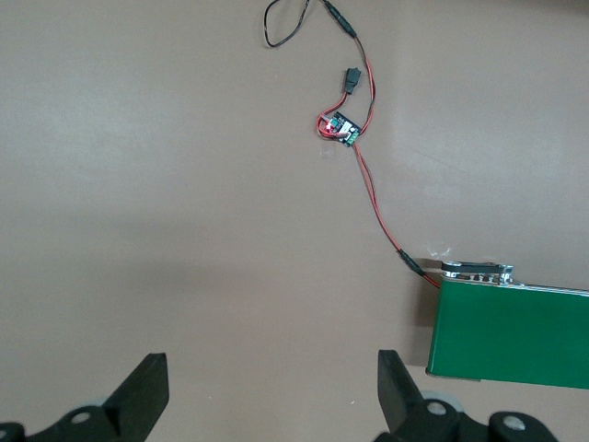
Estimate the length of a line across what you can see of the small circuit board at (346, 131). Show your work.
Physical size ~ 4.8 cm
Opposite edges: (330, 121), (355, 138)
Apparent size = sqrt((355 - 330)**2 + (138 - 121)**2) = 30 px
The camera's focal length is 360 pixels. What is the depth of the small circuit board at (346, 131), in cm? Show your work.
Depth = focal length * physical size / apparent size = 360 * 4.8 / 30 = 57.6 cm
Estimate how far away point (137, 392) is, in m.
0.121
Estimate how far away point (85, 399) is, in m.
0.620
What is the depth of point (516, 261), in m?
0.595
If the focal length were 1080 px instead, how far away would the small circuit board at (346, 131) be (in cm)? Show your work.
Depth = focal length * physical size / apparent size = 1080 * 4.8 / 30 = 172.8 cm
